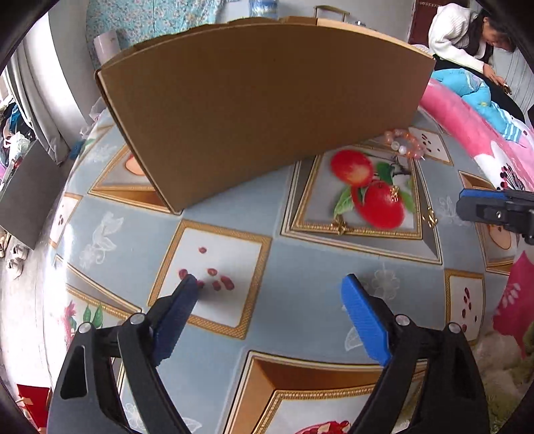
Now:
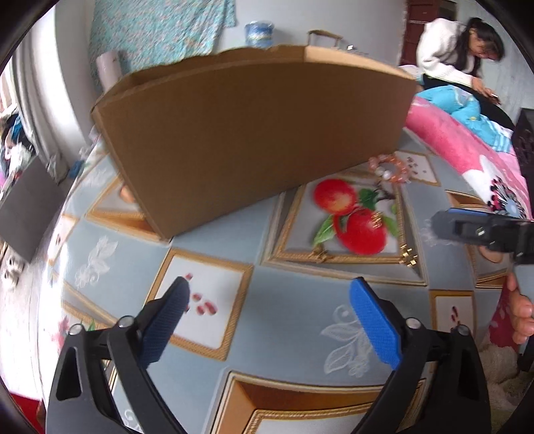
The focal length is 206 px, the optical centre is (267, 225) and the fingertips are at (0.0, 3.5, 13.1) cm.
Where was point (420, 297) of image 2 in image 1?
[435, 276]
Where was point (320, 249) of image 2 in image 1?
[340, 221]
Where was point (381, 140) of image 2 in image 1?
[396, 115]
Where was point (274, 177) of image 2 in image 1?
[292, 144]
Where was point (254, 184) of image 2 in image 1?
[271, 151]
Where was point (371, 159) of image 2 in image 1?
[387, 133]
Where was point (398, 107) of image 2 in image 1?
[415, 83]
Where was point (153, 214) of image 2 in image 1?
[162, 186]
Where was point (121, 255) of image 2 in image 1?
[129, 231]
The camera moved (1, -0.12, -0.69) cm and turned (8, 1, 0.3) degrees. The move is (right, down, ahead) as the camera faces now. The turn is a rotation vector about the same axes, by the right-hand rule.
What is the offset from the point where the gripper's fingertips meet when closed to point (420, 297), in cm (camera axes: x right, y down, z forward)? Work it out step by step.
Match in image 1: (435, 276)
Lens distortion: too large to triangulate
Depth by eye ≈ 11.4 cm
Right of the camera ≈ 11.4 cm
Down from the camera ≈ 5.4 cm
From the fingertips = (right, down, depth) − fingertips = (11.4, 5.4, 11.4) − (0.0, 3.5, 13.1) = (11.4, 1.9, -1.7) cm
If I closed now, would that point be between the fingertips? no
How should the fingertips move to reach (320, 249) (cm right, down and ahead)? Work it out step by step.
Match in image 1: (340, 221)
Lens distortion: small
Corrected for the turn = (340, 221) rotated by (-8, -1, -0.3) degrees = (337, 249)
Parallax in x = 337 − 320 = 17 px
Pixels from centre = 337 − 267 = 70 px
Depth = (focal length × move right − pixels from centre × move ahead) ÷ parallax = (206 × 1 − 70 × (-0.69)) ÷ 17 = (206 − (-48.3)) ÷ 17 = 254.3 ÷ 17 = 15.0 cm
Right of the camera ≈ 4.0 cm
Down from the camera ≈ 1.8 cm
From the fingertips = (right, down, depth) − fingertips = (4.0, 1.8, 15.0) − (0.0, 3.5, 13.1) = (4.0, -1.7, 1.9) cm
If I closed now, would that point be between the fingertips? no
